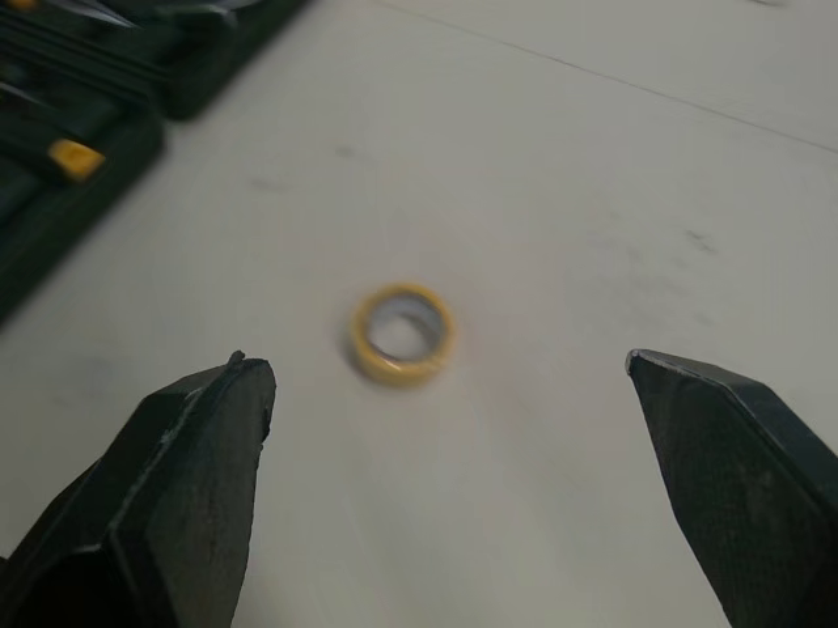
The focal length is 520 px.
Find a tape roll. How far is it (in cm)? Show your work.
Pixel: (411, 301)
Endpoints: (351, 334), (453, 334)
Span in pixels = 453 - 351 = 102 px
Real span ≈ 4.5 cm
Distance from the camera = focal length * real span / span in pixels = 520 * 4.5 / 102 = 22.9 cm
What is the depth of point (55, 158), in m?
0.25
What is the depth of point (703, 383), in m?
0.08
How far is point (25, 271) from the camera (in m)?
0.23
